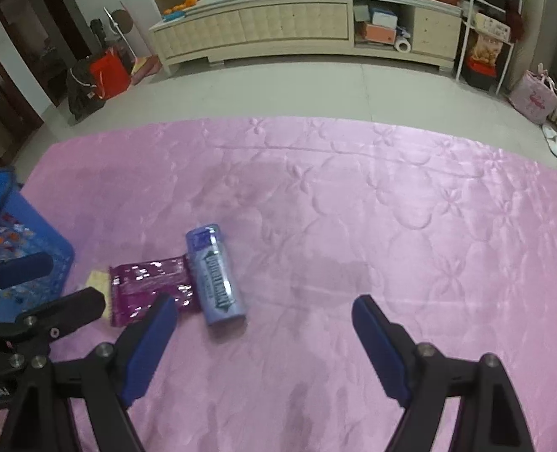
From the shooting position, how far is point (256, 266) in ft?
0.682

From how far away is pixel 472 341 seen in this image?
14.7cm

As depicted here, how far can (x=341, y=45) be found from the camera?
1075mm

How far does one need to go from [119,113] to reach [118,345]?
5.574 feet

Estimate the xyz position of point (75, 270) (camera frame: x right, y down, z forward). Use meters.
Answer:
(-0.237, 0.053, 0.231)

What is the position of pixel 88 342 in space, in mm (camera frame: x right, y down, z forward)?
(-188, 118, 187)

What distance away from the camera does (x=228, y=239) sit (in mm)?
223

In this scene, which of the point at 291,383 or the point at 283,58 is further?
the point at 283,58

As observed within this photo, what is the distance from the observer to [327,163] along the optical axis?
0.249m

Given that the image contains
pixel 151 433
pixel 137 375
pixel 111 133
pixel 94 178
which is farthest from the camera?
pixel 111 133

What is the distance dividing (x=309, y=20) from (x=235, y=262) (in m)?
1.324

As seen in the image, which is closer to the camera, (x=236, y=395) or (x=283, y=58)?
(x=236, y=395)

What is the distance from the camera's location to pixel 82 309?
0.308 feet

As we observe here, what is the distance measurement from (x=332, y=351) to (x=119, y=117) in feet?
5.402

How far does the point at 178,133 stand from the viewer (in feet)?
1.026

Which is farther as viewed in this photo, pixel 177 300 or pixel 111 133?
pixel 111 133

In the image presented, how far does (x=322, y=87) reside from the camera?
103.4 centimetres

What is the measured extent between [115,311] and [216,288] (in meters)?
0.086

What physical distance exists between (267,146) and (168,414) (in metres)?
0.278

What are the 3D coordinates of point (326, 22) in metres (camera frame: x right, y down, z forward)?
(0.255, -1.016, 0.975)

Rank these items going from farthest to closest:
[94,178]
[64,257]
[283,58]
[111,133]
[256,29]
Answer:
[283,58], [256,29], [111,133], [94,178], [64,257]

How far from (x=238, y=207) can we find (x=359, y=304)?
6.27 inches

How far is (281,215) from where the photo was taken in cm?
22.8
